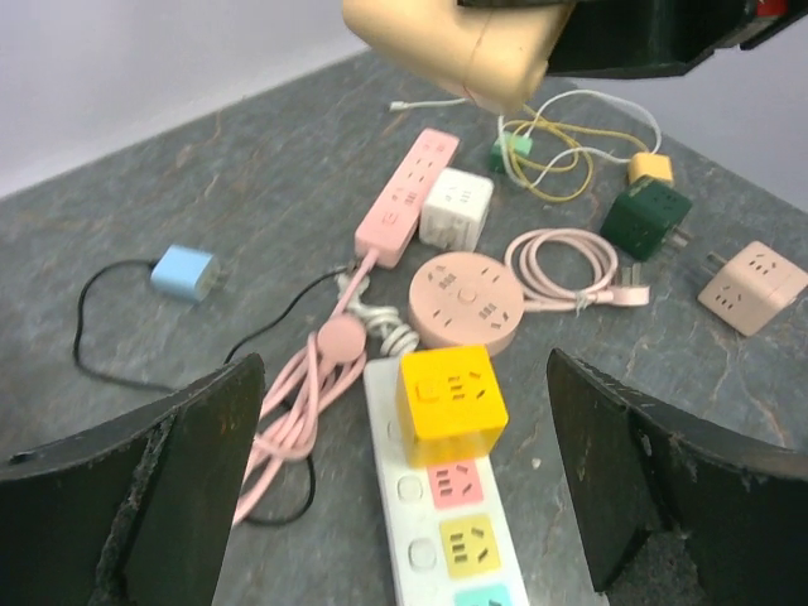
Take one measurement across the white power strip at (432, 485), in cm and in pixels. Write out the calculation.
Physical size ≈ 7.7 cm
Edge pixels: (382, 493), (493, 476)
Size in the image = sqrt((493 - 382)^2 + (493 - 476)^2) = 112 px
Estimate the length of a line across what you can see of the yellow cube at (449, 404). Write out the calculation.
Physical size ≈ 7.5 cm
Edge pixels: (439, 350), (461, 459)
Size in the image = sqrt((461 - 439)^2 + (459 - 350)^2) = 111 px
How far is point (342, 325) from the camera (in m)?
0.38
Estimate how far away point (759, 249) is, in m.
0.44
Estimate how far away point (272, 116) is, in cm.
61.7
